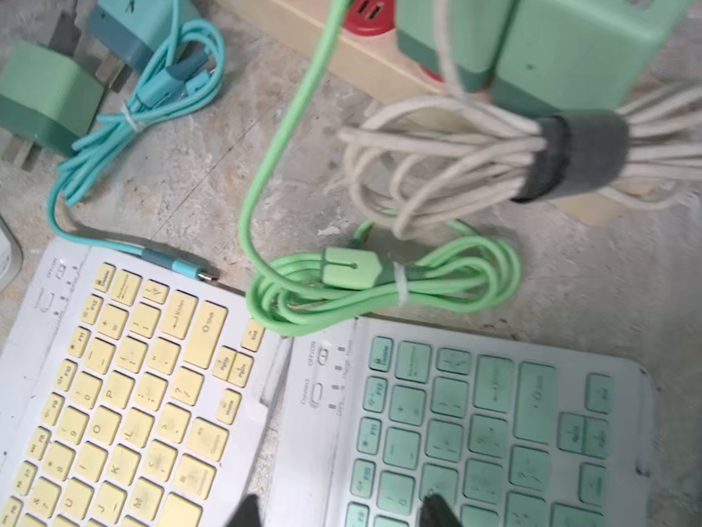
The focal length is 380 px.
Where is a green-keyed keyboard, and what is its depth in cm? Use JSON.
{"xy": [497, 424], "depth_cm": 15.8}
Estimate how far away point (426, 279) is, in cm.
15.3
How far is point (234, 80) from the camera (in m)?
0.21
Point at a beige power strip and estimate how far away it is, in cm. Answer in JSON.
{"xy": [369, 61], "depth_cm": 17.9}
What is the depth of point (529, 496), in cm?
15.2
